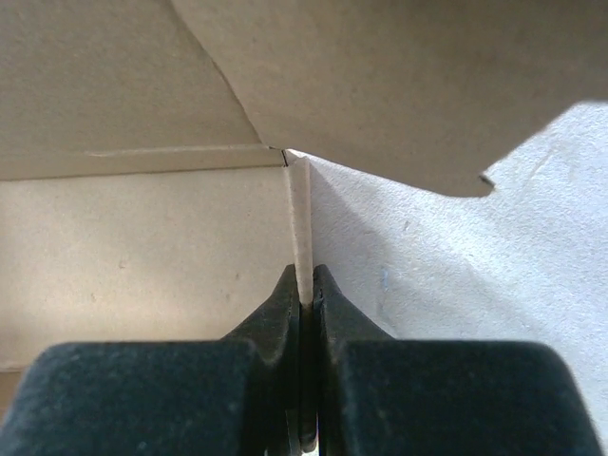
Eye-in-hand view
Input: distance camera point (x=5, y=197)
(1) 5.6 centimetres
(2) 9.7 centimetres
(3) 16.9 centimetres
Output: (3)
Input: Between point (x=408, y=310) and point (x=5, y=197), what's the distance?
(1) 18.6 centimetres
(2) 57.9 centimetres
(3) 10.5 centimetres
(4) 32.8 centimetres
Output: (1)
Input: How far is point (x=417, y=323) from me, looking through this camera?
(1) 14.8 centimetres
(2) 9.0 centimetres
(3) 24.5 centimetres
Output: (1)
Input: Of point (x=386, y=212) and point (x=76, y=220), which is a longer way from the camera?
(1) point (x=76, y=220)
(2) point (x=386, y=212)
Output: (1)
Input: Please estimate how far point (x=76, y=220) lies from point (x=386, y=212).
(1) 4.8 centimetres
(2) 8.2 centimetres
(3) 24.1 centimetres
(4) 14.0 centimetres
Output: (4)
